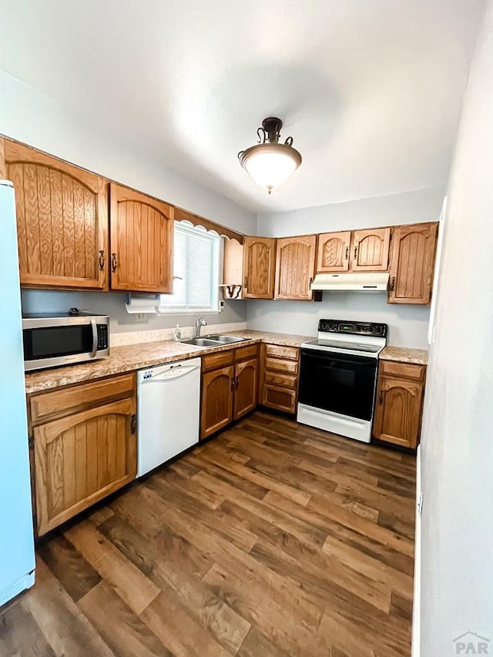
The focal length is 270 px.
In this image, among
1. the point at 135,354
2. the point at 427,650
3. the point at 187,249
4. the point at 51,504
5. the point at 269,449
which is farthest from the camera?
the point at 187,249

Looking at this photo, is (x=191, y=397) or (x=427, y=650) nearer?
(x=427, y=650)

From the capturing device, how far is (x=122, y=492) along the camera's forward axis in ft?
6.38

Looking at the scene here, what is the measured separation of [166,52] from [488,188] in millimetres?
1601

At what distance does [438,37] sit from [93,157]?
2.13 metres

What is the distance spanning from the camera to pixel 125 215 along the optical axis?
205 centimetres

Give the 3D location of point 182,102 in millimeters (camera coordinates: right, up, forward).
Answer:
(-403, 1418, 1674)

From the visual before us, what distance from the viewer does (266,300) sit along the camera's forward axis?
387cm

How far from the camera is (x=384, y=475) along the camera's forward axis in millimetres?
2268

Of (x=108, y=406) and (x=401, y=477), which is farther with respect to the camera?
(x=401, y=477)

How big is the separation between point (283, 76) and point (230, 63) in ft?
0.96

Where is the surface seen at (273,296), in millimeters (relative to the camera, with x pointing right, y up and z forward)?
(365, 432, 3568)

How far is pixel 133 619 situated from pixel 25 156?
94.5 inches

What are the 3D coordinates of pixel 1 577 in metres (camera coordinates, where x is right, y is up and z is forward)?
(-1.11, -1.13, 1.21)

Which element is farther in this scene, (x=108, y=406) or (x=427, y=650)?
(x=108, y=406)

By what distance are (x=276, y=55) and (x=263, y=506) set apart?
2665mm

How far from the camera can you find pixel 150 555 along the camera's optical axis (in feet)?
4.89

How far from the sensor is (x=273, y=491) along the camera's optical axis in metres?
2.02

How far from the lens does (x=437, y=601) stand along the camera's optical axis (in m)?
0.72

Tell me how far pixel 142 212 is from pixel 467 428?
237 centimetres

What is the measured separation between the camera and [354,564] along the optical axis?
58.6 inches

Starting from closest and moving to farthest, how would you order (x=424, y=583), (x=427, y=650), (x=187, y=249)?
(x=427, y=650), (x=424, y=583), (x=187, y=249)

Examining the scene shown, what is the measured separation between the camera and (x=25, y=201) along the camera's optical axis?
1.52 metres
